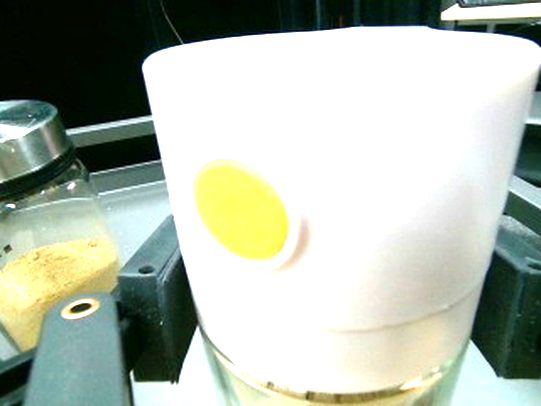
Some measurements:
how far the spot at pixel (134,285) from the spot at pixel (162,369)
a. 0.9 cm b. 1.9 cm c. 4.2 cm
b.
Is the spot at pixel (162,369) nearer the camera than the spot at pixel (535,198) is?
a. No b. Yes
b.
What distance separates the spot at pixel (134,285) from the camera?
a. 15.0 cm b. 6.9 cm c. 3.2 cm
b.
